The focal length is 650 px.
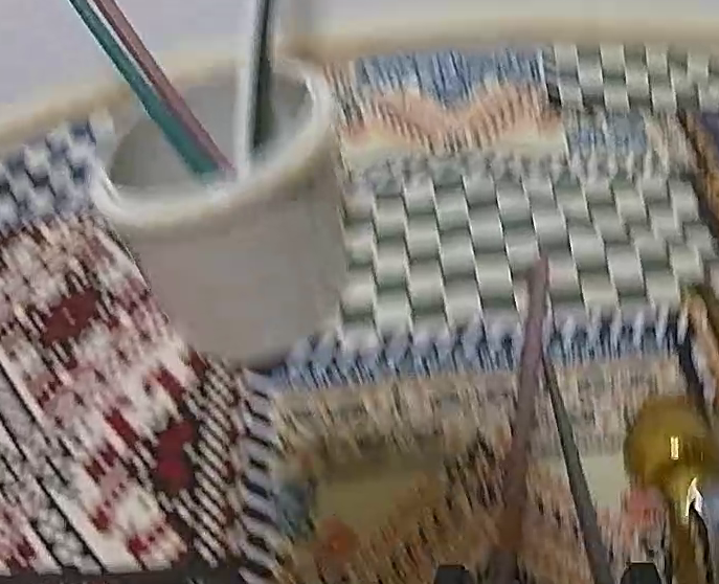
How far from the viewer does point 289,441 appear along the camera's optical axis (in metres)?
0.240

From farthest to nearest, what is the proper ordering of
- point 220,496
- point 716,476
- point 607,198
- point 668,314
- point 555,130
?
point 555,130 → point 607,198 → point 668,314 → point 220,496 → point 716,476

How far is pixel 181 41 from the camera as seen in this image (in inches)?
14.40

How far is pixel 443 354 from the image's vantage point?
25.4 centimetres

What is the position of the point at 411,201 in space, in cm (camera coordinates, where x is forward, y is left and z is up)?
(31.5, -2.4, 4.4)

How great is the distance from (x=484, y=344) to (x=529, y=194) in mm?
93

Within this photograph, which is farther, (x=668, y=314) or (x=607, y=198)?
(x=607, y=198)

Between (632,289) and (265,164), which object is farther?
(632,289)

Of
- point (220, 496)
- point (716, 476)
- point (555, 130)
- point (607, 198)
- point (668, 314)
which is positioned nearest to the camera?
point (716, 476)

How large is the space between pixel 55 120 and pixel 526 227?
303mm

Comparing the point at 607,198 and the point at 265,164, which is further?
the point at 607,198

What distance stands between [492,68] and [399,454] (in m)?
0.239

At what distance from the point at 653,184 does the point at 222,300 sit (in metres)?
0.218

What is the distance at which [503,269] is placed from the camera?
0.912 ft

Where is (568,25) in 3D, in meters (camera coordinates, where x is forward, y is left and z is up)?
(0.355, -0.114, 0.166)

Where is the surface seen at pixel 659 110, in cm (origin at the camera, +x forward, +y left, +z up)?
(34.8, -17.0, 11.6)

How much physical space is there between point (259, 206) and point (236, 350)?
75 mm

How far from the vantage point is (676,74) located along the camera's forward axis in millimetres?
354

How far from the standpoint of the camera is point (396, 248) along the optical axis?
0.972 feet

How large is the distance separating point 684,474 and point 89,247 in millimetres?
312

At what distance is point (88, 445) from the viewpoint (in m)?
0.255

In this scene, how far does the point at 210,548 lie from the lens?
0.217 m

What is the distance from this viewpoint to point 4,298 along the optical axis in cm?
32.4
